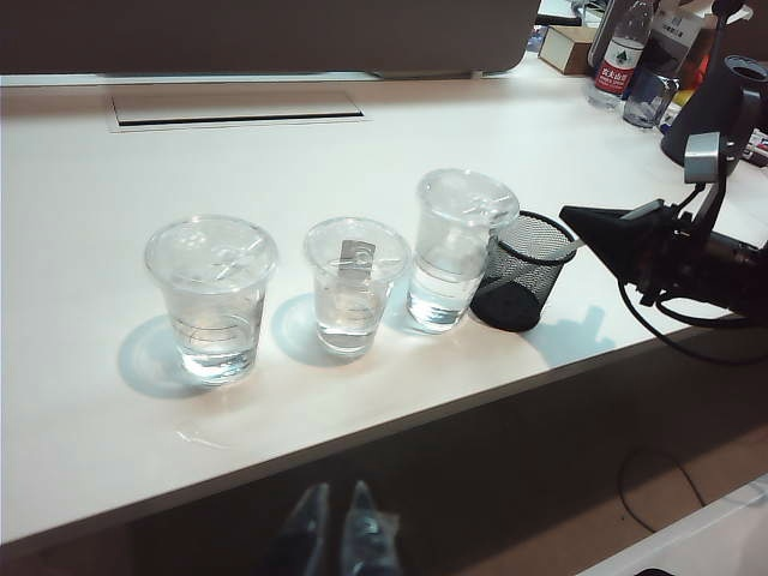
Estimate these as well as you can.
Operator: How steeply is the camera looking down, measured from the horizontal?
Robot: 41°
